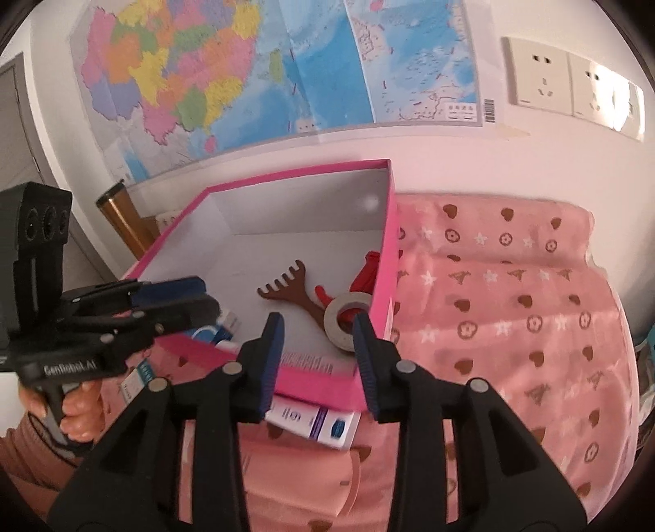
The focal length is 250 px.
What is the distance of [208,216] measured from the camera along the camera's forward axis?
15.05 inches

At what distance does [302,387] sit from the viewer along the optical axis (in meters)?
0.152

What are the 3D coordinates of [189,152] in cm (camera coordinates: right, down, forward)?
(-24.2, -19.7, 40.2)

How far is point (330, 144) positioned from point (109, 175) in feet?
2.456

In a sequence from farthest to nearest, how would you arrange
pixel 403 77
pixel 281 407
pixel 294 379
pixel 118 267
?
1. pixel 118 267
2. pixel 403 77
3. pixel 281 407
4. pixel 294 379

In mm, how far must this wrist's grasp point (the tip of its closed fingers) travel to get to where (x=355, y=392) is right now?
47

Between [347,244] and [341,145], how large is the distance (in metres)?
0.135

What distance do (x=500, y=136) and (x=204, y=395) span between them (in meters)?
0.344

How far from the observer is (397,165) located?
298mm

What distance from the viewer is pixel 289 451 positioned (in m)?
0.168

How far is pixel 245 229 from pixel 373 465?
0.389m

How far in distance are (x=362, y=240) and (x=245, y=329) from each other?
0.191 metres

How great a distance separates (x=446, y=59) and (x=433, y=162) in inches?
5.25

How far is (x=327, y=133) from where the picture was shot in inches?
11.85

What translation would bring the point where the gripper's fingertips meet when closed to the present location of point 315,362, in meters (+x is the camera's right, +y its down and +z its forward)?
(-0.003, 0.062, 0.092)

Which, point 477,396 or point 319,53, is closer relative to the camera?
point 477,396

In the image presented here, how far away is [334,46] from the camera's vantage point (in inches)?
8.43

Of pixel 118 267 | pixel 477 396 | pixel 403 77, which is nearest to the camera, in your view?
pixel 477 396

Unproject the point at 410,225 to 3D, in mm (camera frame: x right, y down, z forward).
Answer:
(123, -41, 315)

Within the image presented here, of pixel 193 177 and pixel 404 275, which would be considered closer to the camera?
pixel 404 275

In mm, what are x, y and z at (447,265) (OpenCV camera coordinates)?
(157, 11, 276)

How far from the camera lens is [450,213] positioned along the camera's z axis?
281 mm

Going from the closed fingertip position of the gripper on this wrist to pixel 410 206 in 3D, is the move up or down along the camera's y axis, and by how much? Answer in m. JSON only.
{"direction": "up", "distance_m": 0.101}

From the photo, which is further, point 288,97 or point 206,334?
point 288,97

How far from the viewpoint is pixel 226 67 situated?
0.875 ft

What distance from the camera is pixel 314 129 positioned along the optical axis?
11.91 inches

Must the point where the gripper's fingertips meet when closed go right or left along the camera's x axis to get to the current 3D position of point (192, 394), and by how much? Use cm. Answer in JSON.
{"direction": "left", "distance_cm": 4.3}
